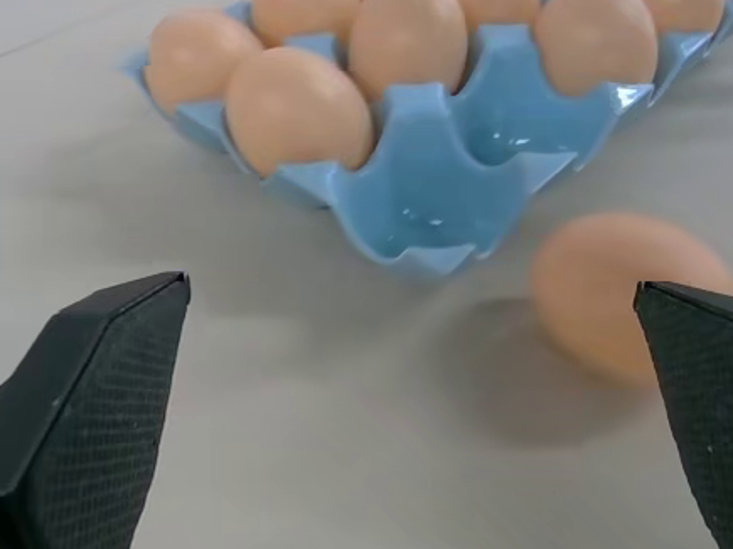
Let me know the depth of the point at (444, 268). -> Somewhere near 154 millimeters.
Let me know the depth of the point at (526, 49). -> Somewhere near 206 millimeters.
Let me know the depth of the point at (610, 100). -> Somewhere near 192 millimeters.
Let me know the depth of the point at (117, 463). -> Somewhere near 74 millimeters.
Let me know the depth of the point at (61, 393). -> Somewhere near 63 millimeters.
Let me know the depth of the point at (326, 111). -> Somewhere near 179 millimeters.
